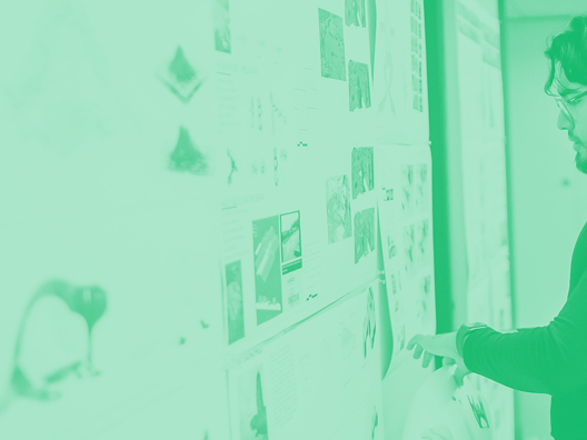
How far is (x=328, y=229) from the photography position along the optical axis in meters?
1.39

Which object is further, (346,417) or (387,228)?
(387,228)

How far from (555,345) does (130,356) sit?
548 mm

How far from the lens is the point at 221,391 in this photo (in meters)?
1.01

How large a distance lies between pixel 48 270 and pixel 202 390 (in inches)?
11.2

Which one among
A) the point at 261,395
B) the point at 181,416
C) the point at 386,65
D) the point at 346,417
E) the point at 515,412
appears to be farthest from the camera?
the point at 515,412

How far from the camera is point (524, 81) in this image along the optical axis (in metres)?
4.43

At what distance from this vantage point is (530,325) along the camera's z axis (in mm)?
3763

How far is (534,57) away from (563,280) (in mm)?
1081

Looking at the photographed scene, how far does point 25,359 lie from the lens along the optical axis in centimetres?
72

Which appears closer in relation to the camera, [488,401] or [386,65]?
[386,65]

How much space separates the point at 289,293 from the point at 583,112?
470mm

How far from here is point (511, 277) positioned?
3461 millimetres

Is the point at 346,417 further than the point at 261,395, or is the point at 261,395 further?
the point at 346,417

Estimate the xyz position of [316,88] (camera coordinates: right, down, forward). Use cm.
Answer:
(3, -19, 134)

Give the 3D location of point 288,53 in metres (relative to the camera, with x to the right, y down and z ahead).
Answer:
(0.00, -0.21, 1.23)

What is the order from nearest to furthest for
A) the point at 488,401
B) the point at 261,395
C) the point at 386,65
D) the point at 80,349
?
the point at 80,349
the point at 261,395
the point at 386,65
the point at 488,401

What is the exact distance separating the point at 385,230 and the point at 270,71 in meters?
0.63

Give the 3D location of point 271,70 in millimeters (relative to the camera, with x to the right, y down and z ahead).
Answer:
(-24, -181, 1160)

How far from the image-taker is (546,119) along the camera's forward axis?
433 centimetres

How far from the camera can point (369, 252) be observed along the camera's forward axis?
161cm

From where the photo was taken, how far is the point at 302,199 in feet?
4.13

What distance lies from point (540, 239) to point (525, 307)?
26.4 inches
